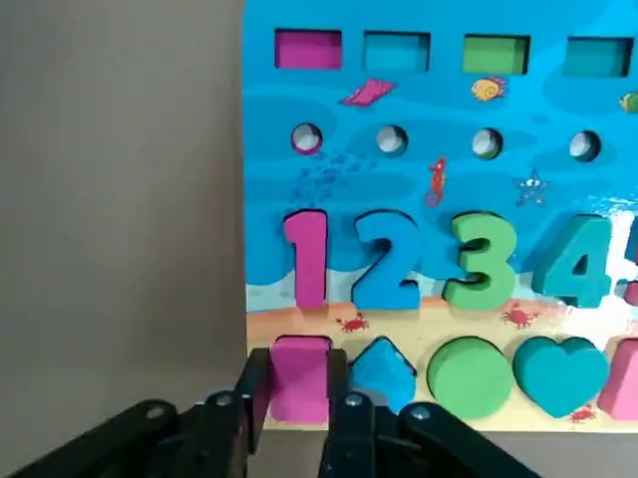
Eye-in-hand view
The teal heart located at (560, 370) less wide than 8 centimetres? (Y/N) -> Y
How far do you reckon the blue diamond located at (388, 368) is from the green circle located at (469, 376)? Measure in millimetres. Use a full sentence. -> The estimated distance from the green circle located at (469, 376) to the blue diamond located at (388, 368) is 33 millimetres.
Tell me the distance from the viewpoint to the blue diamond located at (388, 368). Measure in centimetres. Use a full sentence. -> The distance between the lens and the blue diamond located at (388, 368) is 15.8 centimetres.
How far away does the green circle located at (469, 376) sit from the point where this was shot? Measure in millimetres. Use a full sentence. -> Along the camera's viewing axis, the green circle located at (469, 376) is 158 millimetres out.
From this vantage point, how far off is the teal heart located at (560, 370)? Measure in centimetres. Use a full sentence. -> Looking through the camera, the teal heart located at (560, 370) is about 15.7 centimetres away.
